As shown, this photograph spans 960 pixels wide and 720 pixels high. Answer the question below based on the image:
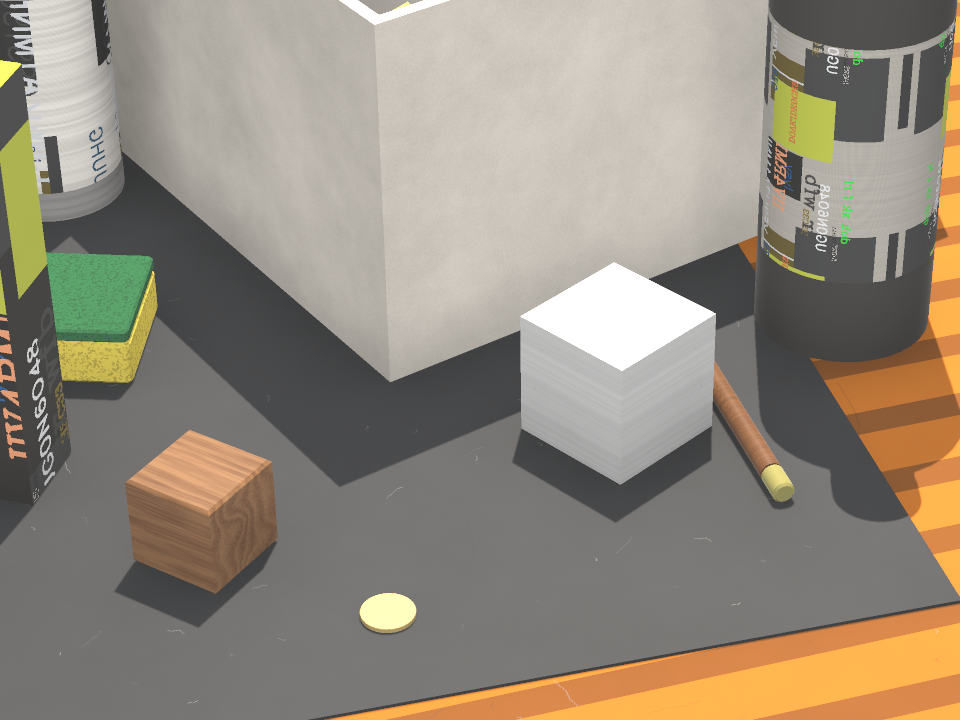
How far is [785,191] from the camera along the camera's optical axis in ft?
3.710

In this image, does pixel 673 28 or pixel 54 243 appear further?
pixel 54 243

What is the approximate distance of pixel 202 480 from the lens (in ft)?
3.395

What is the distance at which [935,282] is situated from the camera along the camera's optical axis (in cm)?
121.5

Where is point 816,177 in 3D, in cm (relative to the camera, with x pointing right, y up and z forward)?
(13.8, 7.5, 111.6)

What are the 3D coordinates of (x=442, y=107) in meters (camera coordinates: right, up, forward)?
(-0.015, 0.102, 1.100)

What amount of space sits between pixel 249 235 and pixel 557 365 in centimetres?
20.1

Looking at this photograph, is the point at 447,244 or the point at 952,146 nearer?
the point at 447,244

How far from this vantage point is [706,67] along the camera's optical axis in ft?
3.859

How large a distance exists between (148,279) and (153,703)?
0.820ft

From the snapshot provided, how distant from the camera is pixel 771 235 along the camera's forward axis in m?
1.151

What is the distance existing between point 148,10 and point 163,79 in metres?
0.033

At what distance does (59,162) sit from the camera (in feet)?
4.104

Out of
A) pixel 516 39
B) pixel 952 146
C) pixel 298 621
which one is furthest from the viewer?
pixel 952 146

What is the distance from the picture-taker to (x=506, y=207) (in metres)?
1.147

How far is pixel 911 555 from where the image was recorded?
1.054 metres

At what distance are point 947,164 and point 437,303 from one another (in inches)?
11.49
